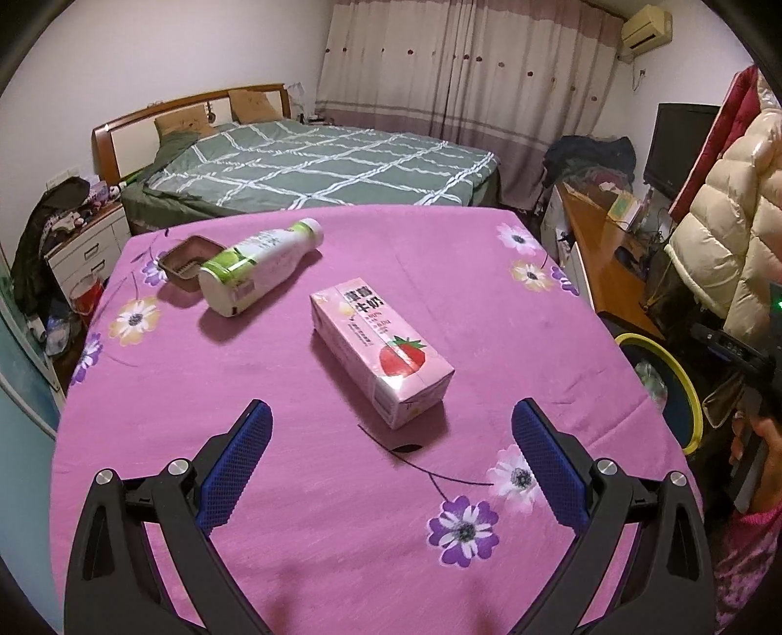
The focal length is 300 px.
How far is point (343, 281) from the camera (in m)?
0.315
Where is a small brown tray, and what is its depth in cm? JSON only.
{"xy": [184, 257], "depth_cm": 29.8}
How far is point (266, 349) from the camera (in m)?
0.242
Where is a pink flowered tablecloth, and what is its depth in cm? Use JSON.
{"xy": [293, 513], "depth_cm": 15.1}
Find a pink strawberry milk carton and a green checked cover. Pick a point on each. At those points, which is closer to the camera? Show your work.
Pink strawberry milk carton: pixel (379, 349), depth ~ 20.4 cm
Green checked cover: pixel (313, 166), depth ~ 122.5 cm
Depths: 20.4 < 122.5
Answer: pink strawberry milk carton
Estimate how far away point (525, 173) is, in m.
2.403
